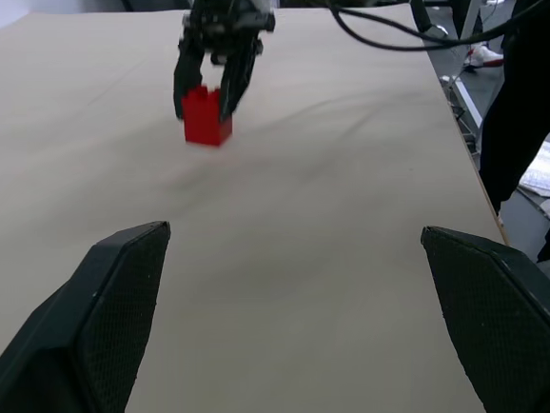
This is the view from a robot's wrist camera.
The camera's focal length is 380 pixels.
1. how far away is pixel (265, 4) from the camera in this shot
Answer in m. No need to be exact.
0.31
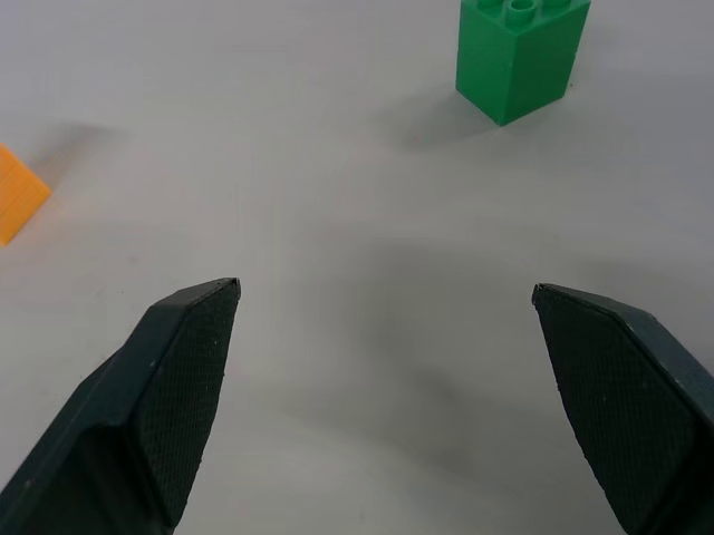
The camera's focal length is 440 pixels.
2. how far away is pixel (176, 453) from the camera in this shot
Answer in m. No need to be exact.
0.07
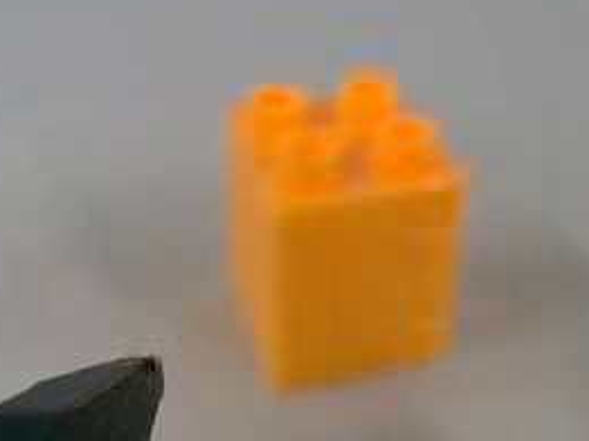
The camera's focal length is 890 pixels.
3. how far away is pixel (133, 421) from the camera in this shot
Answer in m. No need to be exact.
0.09
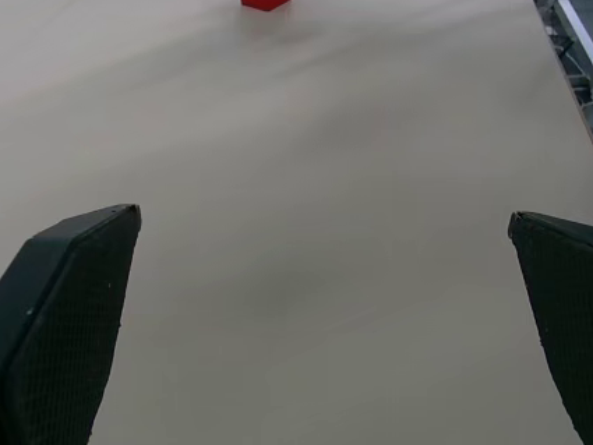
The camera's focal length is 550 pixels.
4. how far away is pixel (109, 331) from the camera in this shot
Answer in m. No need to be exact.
0.08
